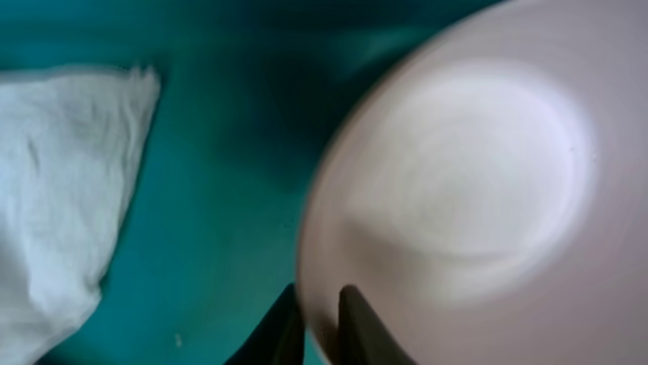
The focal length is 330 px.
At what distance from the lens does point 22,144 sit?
0.306ft

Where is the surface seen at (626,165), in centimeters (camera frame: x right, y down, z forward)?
(10.4, -0.5, 11.1)

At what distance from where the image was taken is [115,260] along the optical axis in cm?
12.9

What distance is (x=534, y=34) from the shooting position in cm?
9.8

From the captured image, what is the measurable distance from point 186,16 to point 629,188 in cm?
15.5

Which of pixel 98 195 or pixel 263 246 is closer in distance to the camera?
pixel 98 195

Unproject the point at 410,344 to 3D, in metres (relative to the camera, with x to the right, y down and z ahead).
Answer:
(0.032, 0.058, 0.117)

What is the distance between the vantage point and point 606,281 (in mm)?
116

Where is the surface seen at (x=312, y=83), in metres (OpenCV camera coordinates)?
(-0.003, -0.032, 0.108)

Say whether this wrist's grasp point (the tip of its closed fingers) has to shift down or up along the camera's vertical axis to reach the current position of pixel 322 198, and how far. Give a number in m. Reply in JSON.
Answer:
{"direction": "up", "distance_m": 0.029}

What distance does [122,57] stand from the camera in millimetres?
104

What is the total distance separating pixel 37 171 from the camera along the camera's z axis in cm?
9.8

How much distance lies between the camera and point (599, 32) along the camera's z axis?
0.099 m

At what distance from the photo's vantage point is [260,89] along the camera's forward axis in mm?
109

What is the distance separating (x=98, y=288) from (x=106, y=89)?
7.8 cm

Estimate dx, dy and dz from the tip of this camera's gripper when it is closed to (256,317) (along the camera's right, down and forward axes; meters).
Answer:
(-0.027, 0.024, 0.046)

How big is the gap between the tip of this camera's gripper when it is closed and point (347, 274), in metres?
0.017

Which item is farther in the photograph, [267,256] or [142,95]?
[267,256]

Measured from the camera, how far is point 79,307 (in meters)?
0.120

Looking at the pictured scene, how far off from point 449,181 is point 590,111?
51mm

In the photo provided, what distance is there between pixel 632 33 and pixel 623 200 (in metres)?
0.055

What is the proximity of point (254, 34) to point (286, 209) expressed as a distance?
61 mm

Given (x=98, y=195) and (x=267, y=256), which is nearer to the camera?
(x=98, y=195)

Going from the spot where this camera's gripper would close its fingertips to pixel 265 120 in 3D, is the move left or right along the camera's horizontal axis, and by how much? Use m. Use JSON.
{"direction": "left", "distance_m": 0.019}

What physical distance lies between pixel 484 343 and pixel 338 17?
0.411 ft
